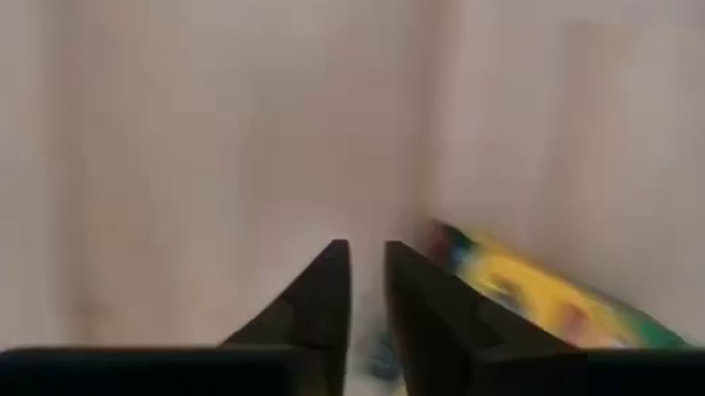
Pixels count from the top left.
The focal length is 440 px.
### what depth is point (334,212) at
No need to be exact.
Approx. 17 cm.

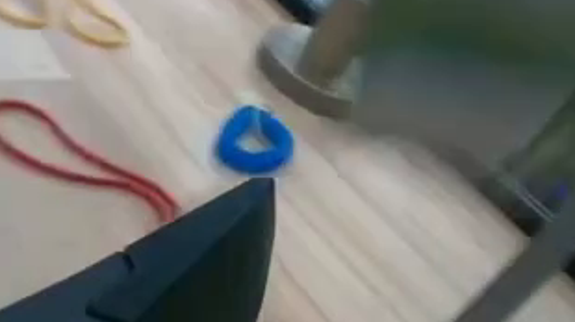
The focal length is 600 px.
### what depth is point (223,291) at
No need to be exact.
Approx. 9 cm.

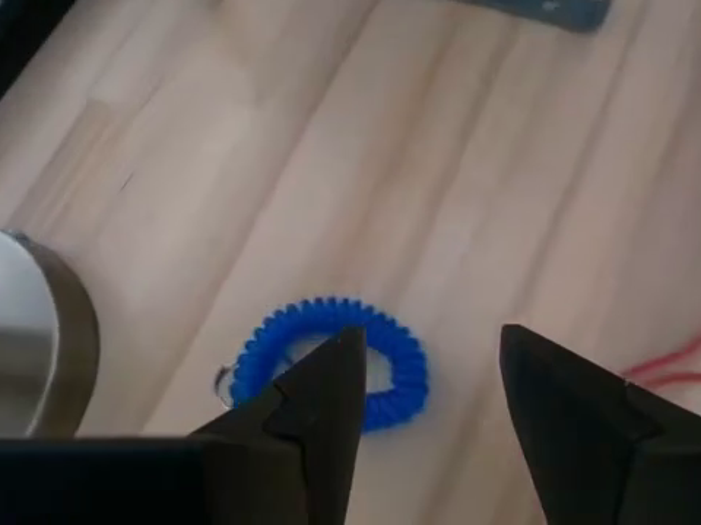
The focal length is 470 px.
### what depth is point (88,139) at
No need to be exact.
Approx. 20 cm.

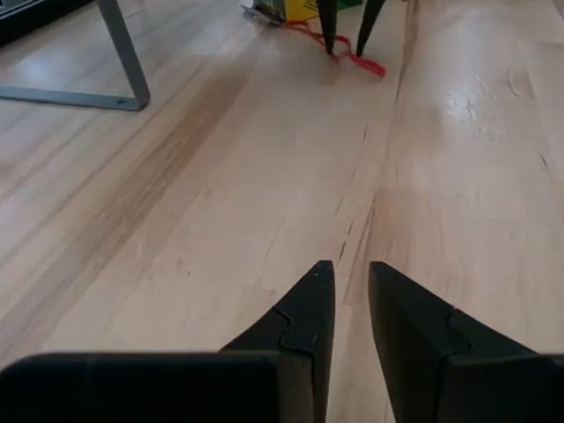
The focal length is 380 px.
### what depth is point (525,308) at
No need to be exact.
Approx. 14 cm.

